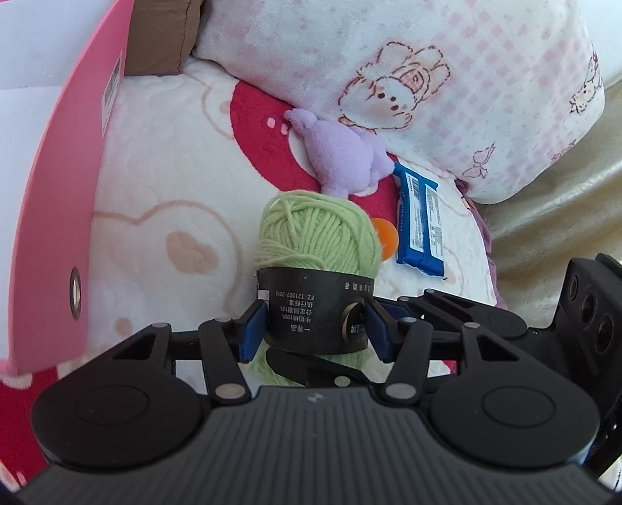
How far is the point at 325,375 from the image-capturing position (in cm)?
12.3

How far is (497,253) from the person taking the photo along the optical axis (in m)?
0.69

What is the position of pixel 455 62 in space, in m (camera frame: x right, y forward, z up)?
(0.151, 0.239, 0.189)

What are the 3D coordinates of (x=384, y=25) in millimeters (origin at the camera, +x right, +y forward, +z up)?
(63, 199, 189)

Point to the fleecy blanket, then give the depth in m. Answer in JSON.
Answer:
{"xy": [163, 187], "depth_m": 0.183}

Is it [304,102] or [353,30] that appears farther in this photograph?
[304,102]

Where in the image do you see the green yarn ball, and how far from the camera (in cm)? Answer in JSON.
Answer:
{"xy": [317, 237], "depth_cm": 14.3}

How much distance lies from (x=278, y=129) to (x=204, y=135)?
0.07 metres

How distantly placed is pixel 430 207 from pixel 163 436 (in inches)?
13.23

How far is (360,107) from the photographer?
0.929ft

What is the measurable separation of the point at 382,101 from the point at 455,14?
0.13 meters

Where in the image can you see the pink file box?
(58, 218)

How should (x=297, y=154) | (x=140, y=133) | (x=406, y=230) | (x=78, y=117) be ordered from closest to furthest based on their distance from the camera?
(x=78, y=117) < (x=140, y=133) < (x=297, y=154) < (x=406, y=230)

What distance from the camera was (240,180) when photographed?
0.22 m

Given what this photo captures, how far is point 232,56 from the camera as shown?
0.22 m

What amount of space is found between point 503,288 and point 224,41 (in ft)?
2.56

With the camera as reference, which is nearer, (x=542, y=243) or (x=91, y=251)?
(x=91, y=251)

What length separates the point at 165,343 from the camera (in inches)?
3.11

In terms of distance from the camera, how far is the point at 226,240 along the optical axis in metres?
0.20

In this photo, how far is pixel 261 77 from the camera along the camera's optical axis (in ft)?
0.79
